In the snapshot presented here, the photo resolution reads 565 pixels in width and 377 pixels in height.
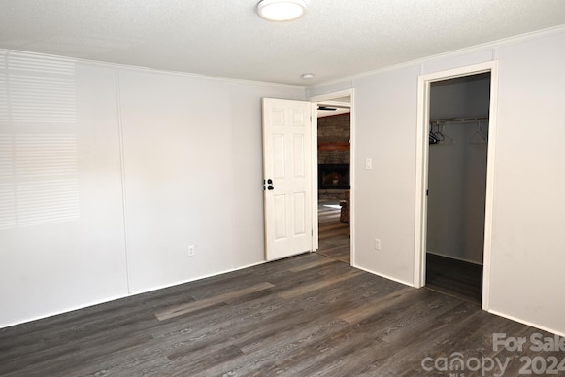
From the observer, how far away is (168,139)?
3708 millimetres

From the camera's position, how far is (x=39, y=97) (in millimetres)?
3012

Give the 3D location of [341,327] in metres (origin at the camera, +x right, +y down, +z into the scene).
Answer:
(0.47, 1.12, 2.88)

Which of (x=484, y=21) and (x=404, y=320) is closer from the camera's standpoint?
(x=484, y=21)

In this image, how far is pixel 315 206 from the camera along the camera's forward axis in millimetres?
4961

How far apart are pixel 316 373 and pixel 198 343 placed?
3.09ft

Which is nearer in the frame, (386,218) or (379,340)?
(379,340)

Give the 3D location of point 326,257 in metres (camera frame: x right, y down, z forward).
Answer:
(0.59, 0.92, 4.76)

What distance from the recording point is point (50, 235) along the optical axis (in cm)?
314

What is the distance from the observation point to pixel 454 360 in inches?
95.0

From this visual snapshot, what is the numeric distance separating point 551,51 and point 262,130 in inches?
113

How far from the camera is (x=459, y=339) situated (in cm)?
267

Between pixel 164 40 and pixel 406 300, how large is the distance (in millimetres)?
3074

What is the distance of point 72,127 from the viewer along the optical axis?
10.4ft

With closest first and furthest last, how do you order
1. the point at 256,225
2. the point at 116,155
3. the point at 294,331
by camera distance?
the point at 294,331 < the point at 116,155 < the point at 256,225

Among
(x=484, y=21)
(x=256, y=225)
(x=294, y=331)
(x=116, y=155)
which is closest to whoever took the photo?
(x=484, y=21)

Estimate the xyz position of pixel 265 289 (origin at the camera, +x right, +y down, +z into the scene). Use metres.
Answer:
(-0.18, 1.05, 3.72)

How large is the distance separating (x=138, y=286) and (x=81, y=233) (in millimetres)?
789

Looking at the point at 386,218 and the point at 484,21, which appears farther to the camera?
the point at 386,218

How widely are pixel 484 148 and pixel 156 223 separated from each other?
380cm

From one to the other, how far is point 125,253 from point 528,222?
3605 mm

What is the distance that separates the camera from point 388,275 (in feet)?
12.9

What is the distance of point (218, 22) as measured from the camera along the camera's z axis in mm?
2317
